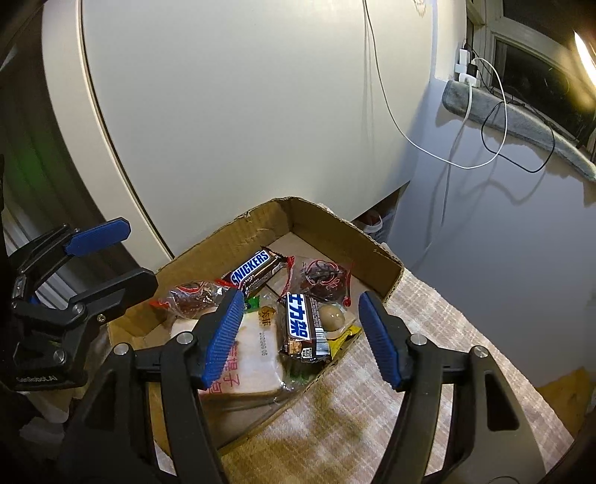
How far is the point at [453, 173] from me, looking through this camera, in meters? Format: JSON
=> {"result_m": 0.49}
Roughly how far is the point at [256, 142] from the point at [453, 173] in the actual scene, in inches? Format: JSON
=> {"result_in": 20}
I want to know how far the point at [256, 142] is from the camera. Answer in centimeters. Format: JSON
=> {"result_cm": 25}
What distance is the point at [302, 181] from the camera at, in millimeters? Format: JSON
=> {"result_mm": 343}
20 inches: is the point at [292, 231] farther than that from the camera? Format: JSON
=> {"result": false}
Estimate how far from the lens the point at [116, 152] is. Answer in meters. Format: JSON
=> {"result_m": 0.15}
